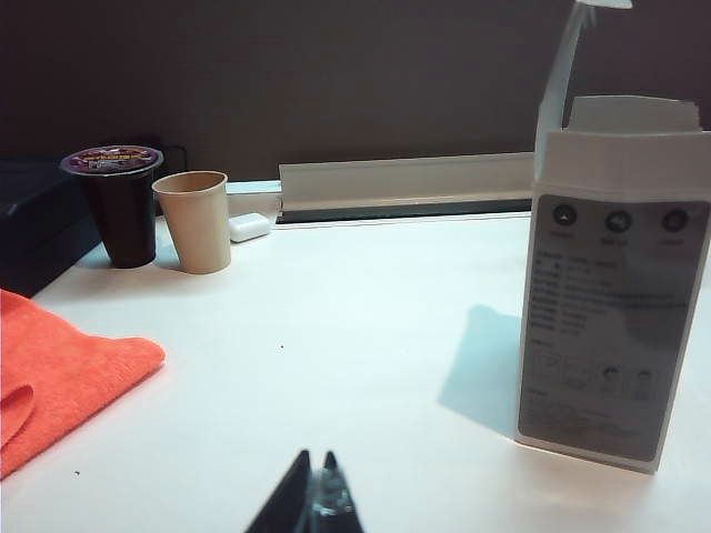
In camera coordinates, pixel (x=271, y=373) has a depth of 38.5 centimeters.
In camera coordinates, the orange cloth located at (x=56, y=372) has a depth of 37.5 centimeters.
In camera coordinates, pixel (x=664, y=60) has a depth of 70.8 centimeters.
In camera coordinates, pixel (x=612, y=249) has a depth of 23.5 centimeters.
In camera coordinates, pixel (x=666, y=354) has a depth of 25.3 centimeters.
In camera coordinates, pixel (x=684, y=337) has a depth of 24.7 centimeters.
